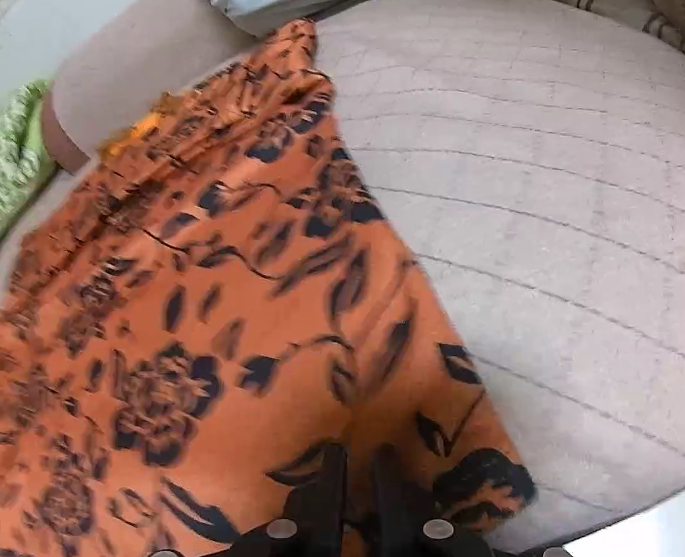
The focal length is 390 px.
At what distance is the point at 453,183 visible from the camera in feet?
0.579

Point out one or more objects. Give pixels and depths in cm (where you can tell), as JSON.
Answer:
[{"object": "pale quilted mat", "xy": [602, 221], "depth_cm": 13.4}, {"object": "orange floral garment", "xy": [175, 310]}]

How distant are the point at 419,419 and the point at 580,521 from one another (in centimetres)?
6.6

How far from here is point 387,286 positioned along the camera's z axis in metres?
0.157

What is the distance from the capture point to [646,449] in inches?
3.40

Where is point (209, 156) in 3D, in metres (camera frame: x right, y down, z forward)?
(-0.109, -0.104, 0.298)

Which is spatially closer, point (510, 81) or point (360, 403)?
point (360, 403)

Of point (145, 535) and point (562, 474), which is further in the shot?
point (145, 535)

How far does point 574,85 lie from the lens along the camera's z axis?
189mm

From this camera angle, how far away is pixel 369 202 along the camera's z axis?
189 millimetres

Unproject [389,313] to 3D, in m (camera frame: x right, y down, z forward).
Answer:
(0.018, 0.013, 0.151)

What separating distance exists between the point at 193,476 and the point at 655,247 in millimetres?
222

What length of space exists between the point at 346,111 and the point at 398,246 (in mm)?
140

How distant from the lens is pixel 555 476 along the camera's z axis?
0.096 m

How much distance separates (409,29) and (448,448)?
367mm

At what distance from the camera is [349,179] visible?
8.14 inches

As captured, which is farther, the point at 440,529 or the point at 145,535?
the point at 145,535

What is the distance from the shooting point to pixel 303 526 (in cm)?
7.2
